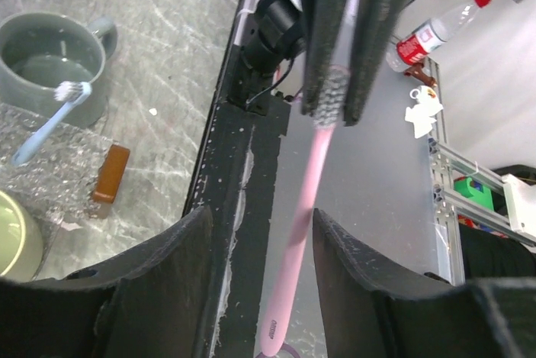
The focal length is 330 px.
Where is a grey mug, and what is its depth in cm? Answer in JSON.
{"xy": [48, 50], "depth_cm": 37.5}
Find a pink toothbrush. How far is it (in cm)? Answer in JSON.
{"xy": [328, 110], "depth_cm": 11.5}
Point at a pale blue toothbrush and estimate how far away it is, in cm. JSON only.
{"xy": [72, 92], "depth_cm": 22.3}
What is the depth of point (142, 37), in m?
0.473
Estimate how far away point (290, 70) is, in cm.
59.0
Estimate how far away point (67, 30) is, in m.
0.346
